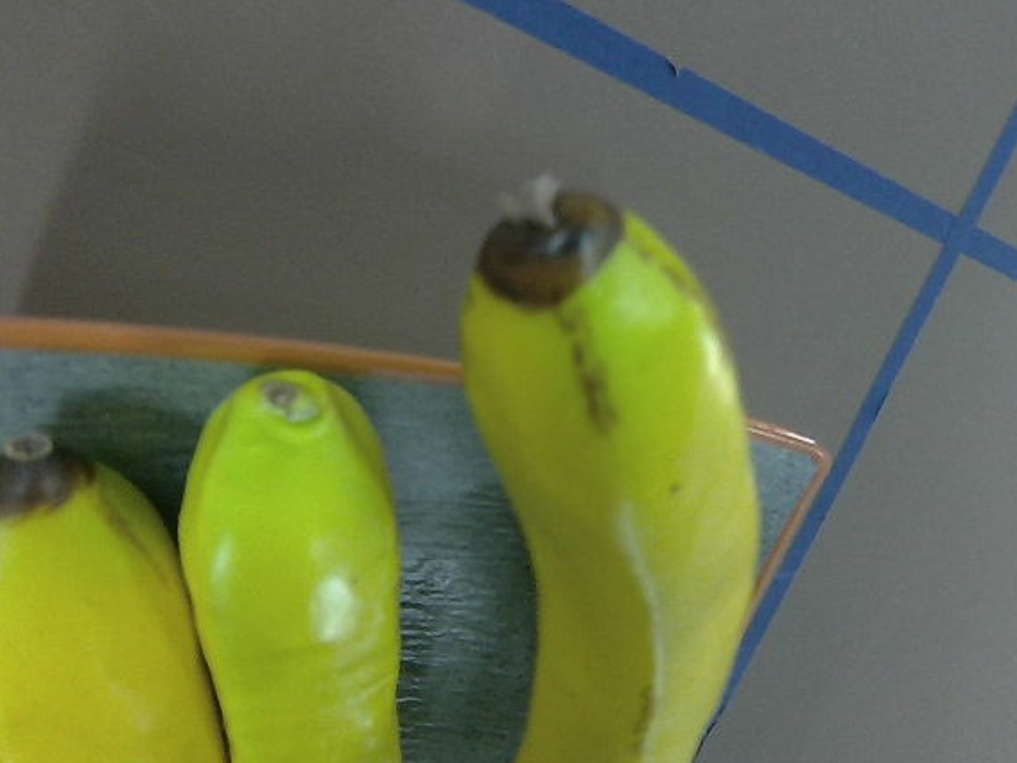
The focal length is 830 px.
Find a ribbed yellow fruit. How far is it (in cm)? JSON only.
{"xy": [605, 397], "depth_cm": 11.1}
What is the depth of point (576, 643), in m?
0.122
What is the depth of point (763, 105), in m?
0.230
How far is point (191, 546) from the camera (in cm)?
11.6
